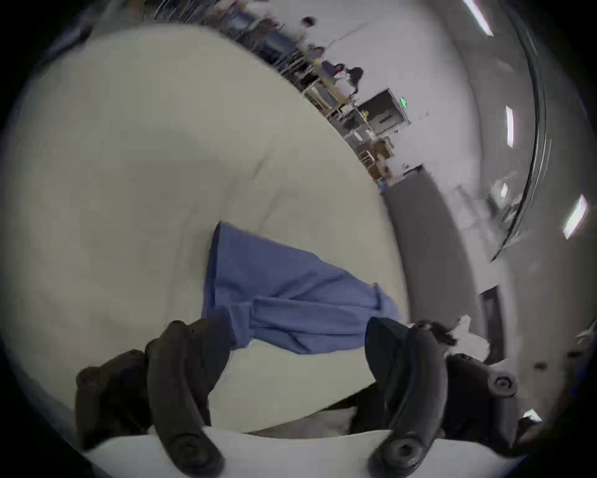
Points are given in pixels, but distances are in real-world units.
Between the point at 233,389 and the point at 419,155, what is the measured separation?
8.48 m

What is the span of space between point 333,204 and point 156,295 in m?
0.50

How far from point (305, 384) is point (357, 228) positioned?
52.9cm

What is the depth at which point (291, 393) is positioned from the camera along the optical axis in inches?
7.85

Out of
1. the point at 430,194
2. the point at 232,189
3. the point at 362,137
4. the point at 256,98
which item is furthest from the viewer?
the point at 362,137

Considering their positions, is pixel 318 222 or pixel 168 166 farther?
pixel 318 222

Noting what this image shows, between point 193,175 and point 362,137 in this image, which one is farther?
point 362,137

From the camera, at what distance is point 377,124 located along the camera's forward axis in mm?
5406

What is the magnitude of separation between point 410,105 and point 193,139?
710.2 centimetres

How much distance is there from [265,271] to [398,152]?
25.665ft

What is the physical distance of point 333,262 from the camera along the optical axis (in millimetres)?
411

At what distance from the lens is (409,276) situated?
3.435 feet

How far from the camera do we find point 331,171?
2.073 feet

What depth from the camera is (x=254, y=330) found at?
20.8 cm

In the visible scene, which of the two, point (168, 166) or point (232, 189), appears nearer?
point (168, 166)

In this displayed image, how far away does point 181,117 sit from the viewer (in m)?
0.21

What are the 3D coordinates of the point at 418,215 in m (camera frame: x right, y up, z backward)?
(0.931, 0.192, -1.171)

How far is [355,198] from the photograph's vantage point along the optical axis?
747 mm

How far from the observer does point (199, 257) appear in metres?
0.19

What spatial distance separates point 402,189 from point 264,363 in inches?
64.54

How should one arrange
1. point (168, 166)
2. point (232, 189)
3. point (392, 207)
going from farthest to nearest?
point (392, 207) → point (232, 189) → point (168, 166)

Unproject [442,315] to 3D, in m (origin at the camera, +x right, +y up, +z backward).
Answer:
(0.871, -0.460, -0.778)

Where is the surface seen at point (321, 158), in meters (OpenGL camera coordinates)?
(0.084, 0.298, -0.603)
